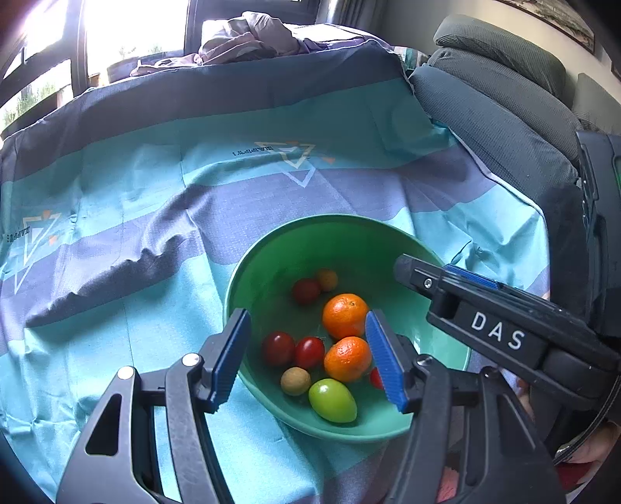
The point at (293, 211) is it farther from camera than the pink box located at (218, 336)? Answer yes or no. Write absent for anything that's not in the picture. absent
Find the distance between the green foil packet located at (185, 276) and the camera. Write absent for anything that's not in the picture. absent
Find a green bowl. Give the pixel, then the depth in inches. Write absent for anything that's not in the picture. (272, 248), 8.5 inches
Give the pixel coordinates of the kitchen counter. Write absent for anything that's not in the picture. absent
